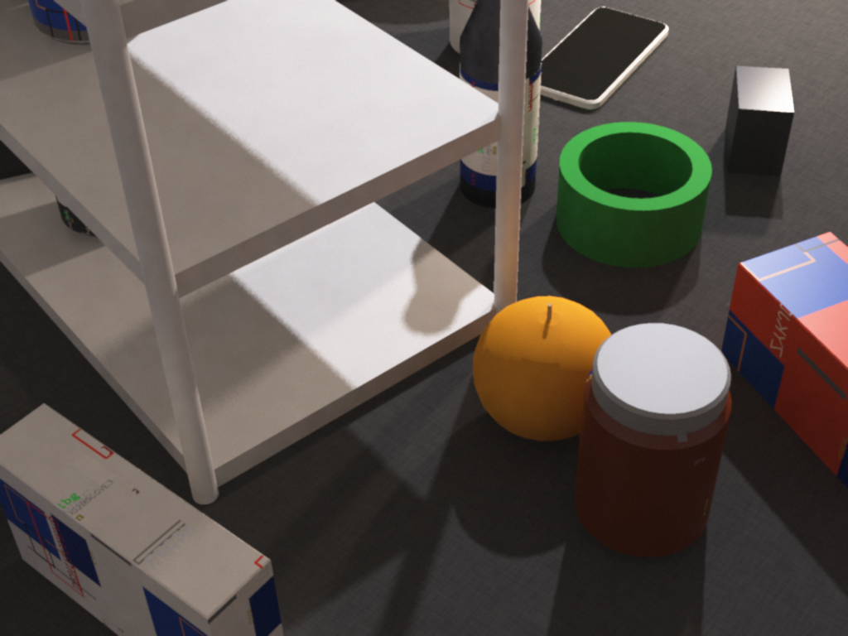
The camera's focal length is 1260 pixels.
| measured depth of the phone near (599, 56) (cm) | 102.0 |
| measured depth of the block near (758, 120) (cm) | 88.0 |
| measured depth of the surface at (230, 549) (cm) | 56.2 |
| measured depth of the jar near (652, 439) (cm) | 60.0 |
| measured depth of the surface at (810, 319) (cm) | 69.0 |
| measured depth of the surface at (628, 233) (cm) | 81.9 |
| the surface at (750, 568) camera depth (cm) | 65.7 |
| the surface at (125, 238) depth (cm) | 62.0 |
